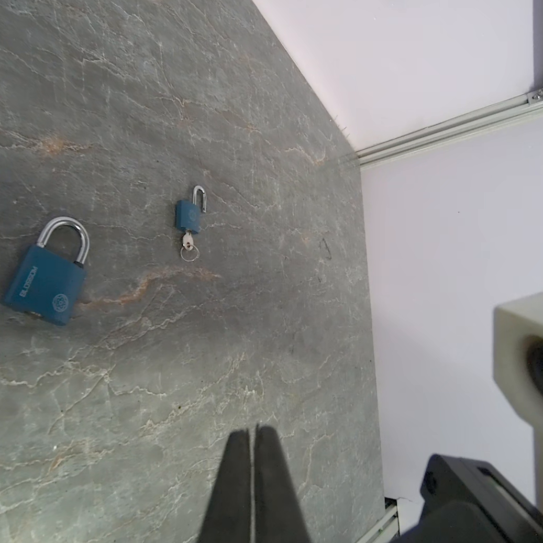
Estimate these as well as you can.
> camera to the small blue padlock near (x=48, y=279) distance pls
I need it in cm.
It's about 21.1 cm away.
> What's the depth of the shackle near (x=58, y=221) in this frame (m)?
It's 0.227 m away.
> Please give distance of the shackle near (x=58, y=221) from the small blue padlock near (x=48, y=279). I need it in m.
Looks like 0.038 m.
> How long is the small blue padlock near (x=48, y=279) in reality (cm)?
I'd say 6.4 cm.
